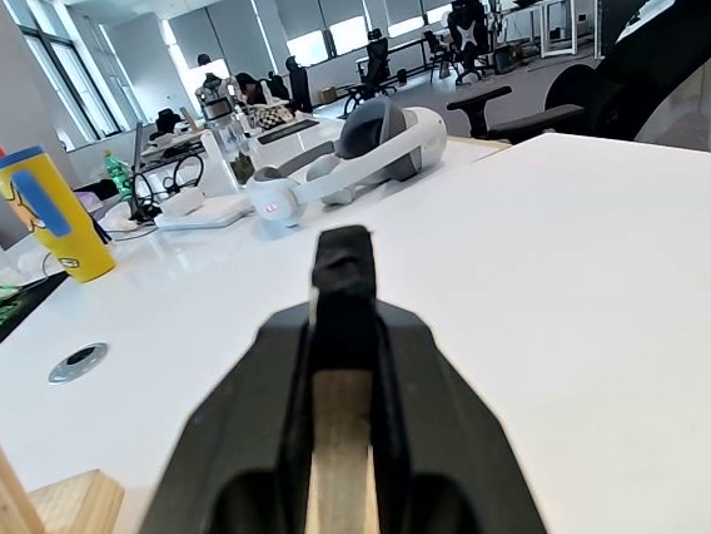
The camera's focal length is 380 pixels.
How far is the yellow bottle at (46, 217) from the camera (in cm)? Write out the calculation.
True size ~ 8.6 cm
Edges: (29, 230), (76, 198)
Apparent size = sqrt((76 - 29)**2 + (230 - 198)**2) = 57 px
Distance = focal length * true size / apparent size = 380 * 8.6 / 57 = 57.3 cm
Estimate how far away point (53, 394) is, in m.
0.352
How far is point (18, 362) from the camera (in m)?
0.444
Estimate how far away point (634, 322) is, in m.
0.212
